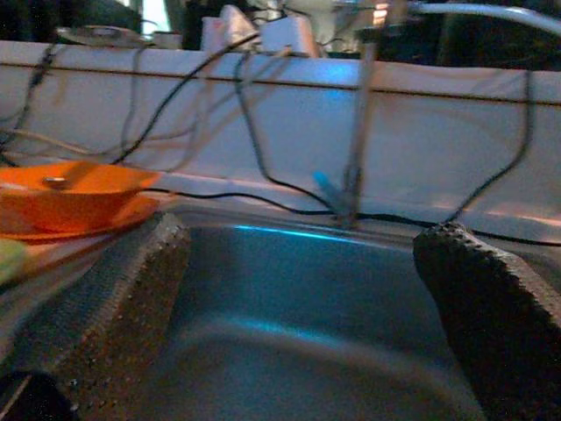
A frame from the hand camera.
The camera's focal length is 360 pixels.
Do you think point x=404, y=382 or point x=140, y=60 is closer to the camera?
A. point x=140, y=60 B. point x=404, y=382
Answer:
B.
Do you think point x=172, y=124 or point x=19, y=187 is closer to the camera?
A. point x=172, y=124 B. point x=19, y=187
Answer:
B.
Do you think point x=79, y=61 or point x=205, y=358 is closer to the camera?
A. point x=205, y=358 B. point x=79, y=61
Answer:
A.
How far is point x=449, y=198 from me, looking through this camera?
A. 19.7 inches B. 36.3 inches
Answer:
A.
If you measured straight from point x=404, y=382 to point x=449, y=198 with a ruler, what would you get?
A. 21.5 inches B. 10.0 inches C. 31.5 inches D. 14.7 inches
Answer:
B.
